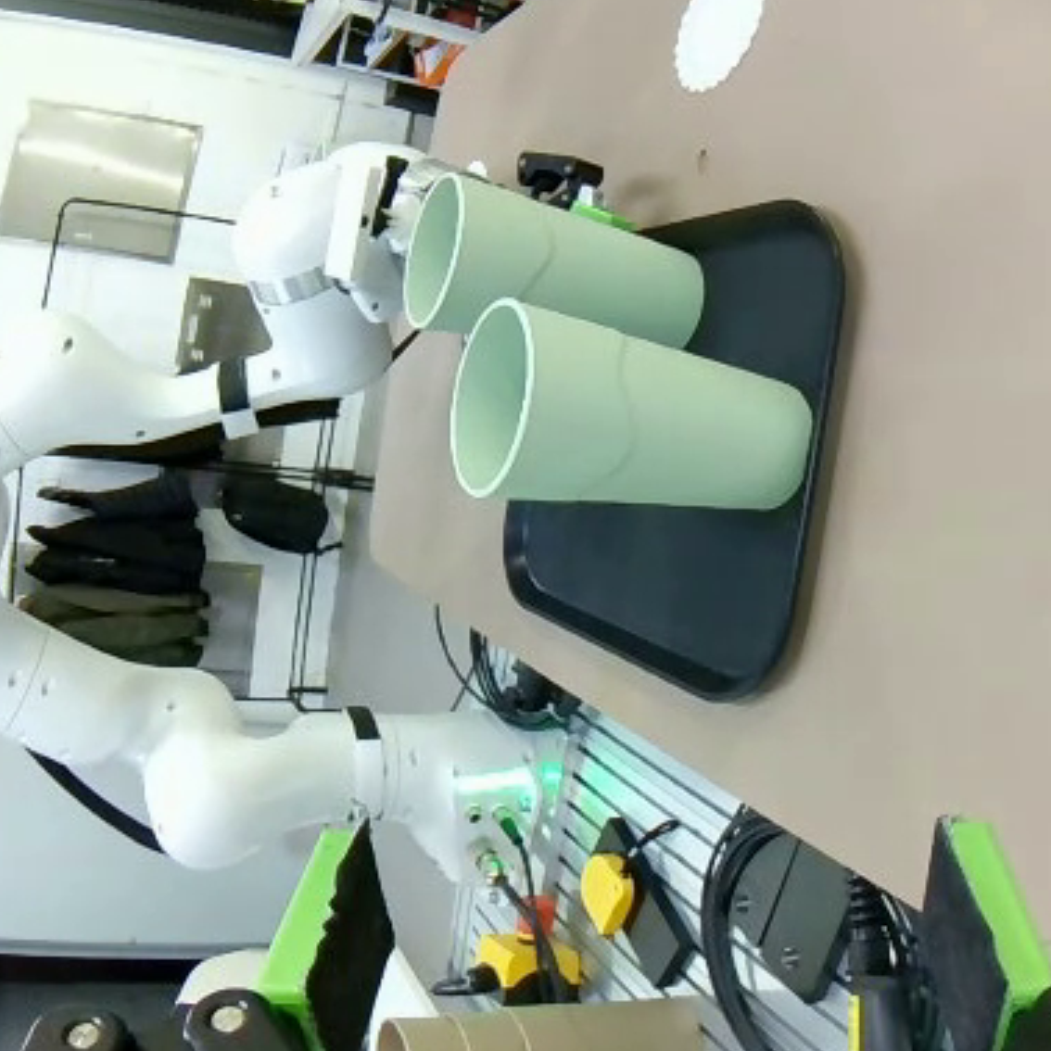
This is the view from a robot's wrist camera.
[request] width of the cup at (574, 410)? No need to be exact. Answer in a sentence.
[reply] I'd say 7 cm.
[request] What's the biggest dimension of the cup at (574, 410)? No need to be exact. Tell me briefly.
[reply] 17 cm, roughly.
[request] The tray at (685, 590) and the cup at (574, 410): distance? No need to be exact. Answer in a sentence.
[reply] I get 19 cm.
